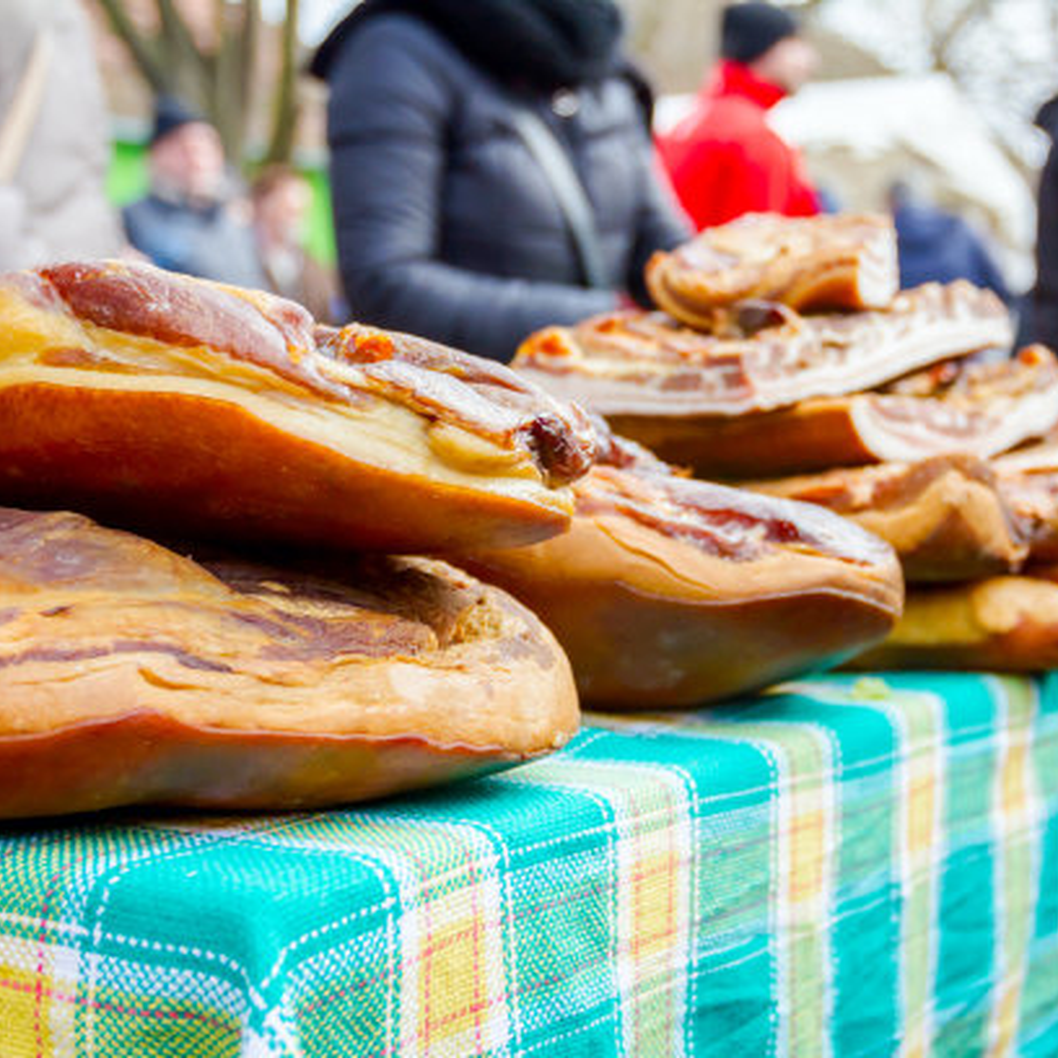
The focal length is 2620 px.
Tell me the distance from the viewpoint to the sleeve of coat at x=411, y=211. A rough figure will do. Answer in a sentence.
The distance between the lens and the sleeve of coat at x=411, y=211 is 384 centimeters.

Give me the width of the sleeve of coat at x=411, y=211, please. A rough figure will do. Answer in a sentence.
The sleeve of coat at x=411, y=211 is roughly 17 centimeters across.

